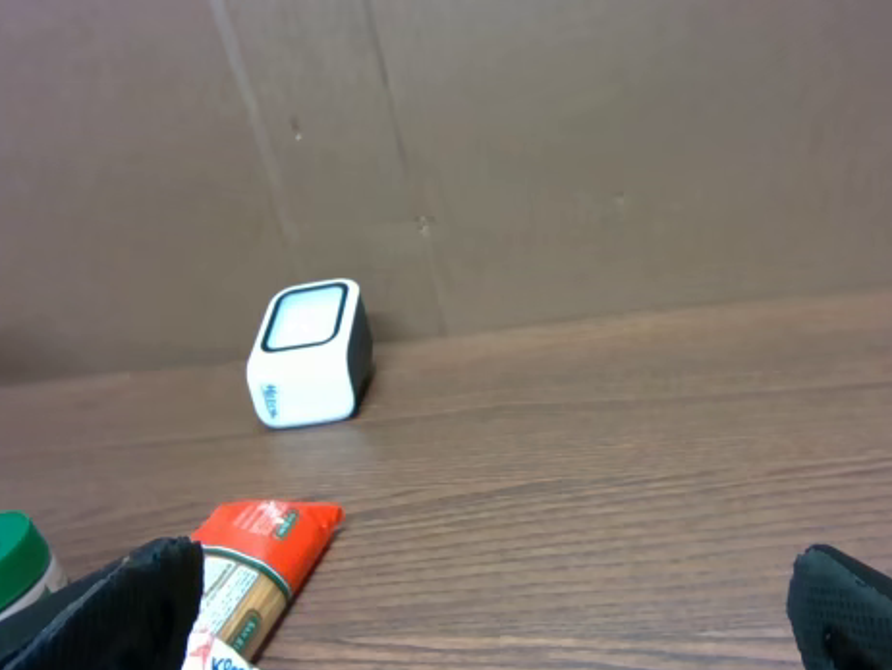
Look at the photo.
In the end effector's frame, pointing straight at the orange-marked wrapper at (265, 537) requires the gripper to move down.
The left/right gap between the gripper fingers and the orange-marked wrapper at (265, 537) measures 13.3 cm to the left.
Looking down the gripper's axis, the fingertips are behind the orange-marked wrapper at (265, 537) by 20.7 cm.
